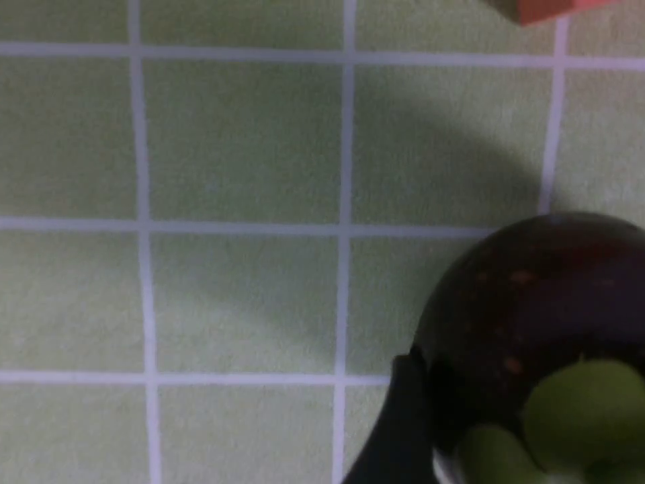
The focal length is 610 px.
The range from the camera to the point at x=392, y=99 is 14.6 centimeters.
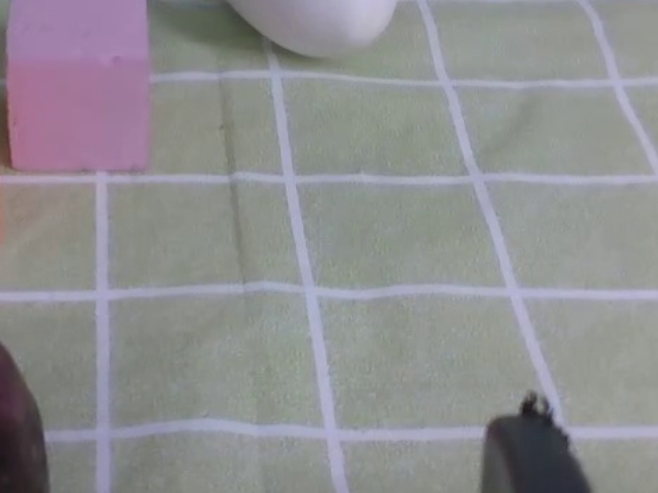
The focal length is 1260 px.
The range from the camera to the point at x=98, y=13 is 29.6 centimeters.
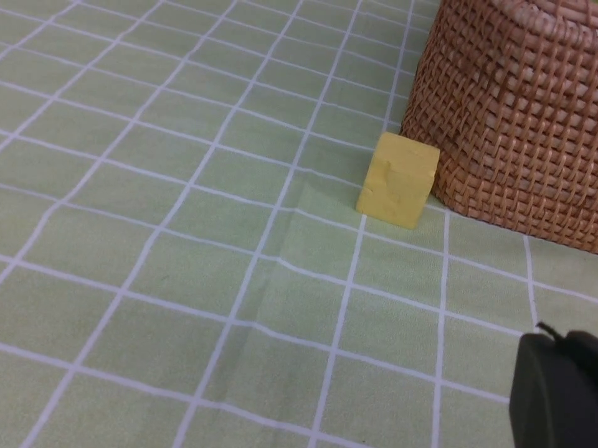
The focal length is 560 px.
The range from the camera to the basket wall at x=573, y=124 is 27.2 centimeters.
